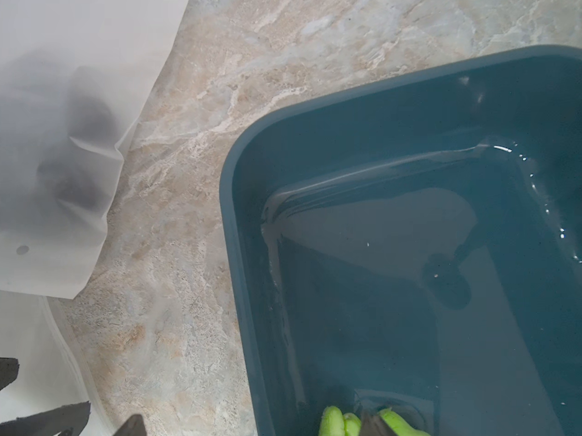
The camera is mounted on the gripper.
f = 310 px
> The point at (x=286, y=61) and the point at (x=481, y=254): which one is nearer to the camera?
Pretty sure it's the point at (x=481, y=254).
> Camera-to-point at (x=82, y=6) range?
12.8 inches.
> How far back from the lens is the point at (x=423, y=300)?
Looks like 9.0 inches.
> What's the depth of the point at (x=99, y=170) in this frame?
Around 10.3 inches.
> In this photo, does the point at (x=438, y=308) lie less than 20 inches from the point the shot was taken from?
yes
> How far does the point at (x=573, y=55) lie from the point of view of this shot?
I'd estimate 8.2 inches.
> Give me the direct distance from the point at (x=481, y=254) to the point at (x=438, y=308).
Straight line: 2.0 inches.
